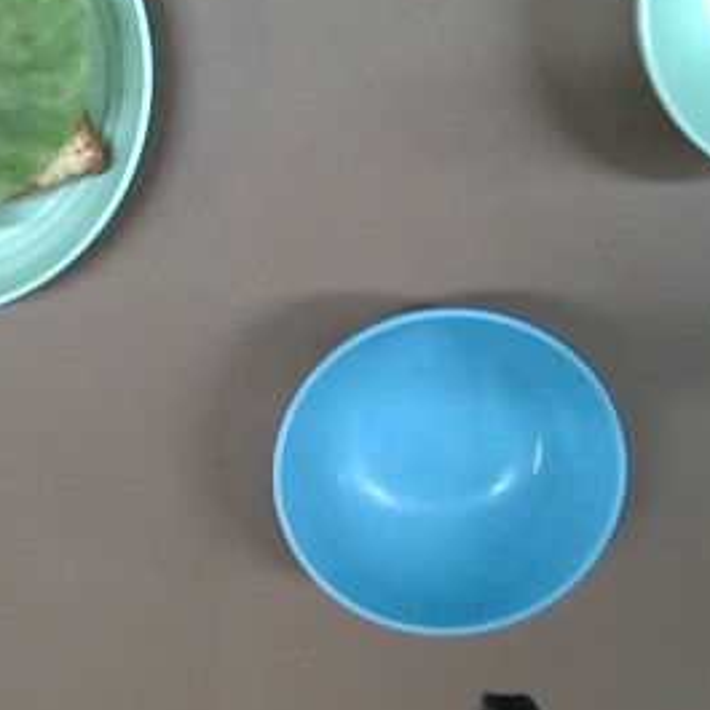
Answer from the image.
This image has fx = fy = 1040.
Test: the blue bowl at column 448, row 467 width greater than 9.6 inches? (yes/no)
no

